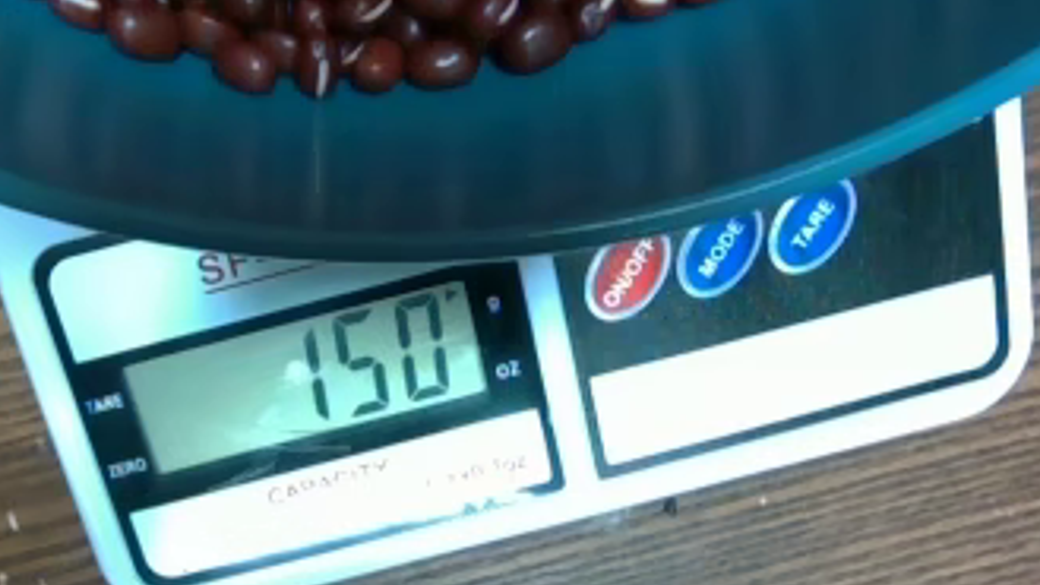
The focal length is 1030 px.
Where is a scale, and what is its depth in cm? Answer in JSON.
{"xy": [327, 418], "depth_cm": 15.8}
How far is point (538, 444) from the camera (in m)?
0.161
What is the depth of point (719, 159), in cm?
7.7
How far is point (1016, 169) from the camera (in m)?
0.155
